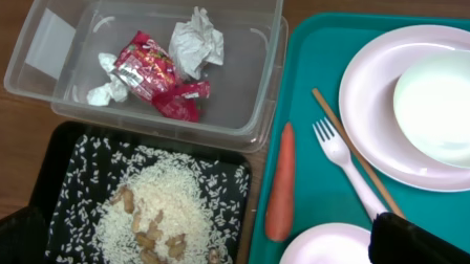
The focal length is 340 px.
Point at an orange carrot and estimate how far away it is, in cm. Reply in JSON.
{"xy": [279, 214], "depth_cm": 36.0}
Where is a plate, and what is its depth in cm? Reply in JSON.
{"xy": [382, 61], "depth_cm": 39.8}
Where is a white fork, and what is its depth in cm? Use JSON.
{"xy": [330, 141], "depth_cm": 38.7}
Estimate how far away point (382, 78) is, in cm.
39.5
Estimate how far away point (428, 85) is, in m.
0.380
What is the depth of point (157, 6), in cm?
48.1
